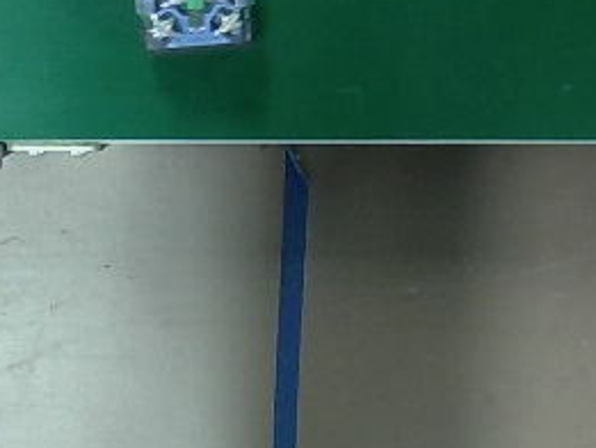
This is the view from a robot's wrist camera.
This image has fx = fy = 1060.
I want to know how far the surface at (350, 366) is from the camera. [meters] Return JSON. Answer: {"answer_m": 0.458}
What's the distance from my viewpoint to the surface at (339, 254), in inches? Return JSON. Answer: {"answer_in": 17.7}
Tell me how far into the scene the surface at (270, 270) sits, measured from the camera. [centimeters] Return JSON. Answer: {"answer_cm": 44.8}
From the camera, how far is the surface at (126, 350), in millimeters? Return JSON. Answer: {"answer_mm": 447}
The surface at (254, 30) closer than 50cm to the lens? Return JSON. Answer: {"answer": true}
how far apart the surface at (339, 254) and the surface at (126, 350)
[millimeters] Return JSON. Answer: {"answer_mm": 99}
